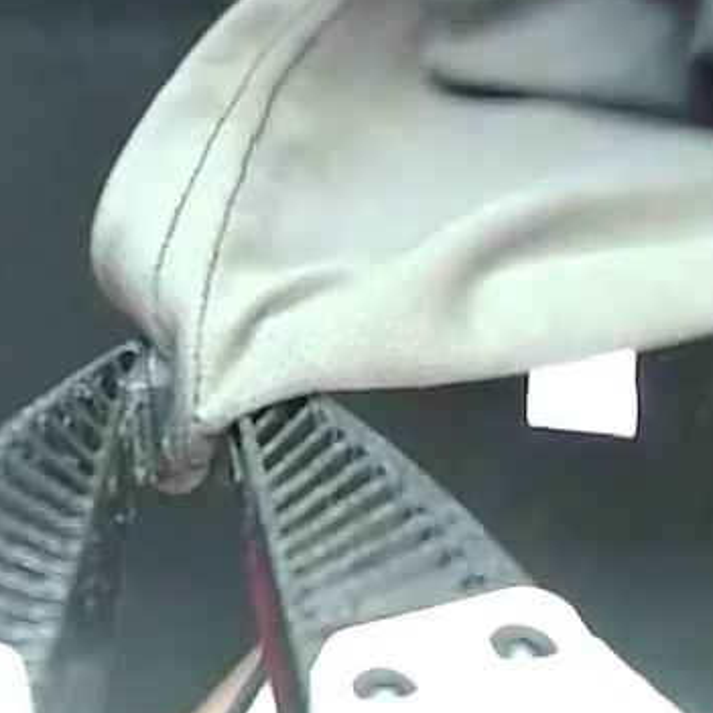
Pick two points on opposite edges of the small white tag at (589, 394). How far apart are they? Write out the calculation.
Physical size ≈ 3.2 cm
Edge pixels: (527, 394), (638, 394)
Apparent size = 638 - 527 = 111 px
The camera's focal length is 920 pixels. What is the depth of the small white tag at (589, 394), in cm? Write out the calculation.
Depth = focal length · physical size / apparent size = 920 · 3.2 / 111 = 26.5 cm
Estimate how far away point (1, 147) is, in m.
0.312
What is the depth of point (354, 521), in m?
0.097
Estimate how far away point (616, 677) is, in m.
0.074
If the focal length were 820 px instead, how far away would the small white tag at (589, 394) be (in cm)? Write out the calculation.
Depth = focal length · physical size / apparent size = 820 · 3.2 / 111 = 23.6 cm
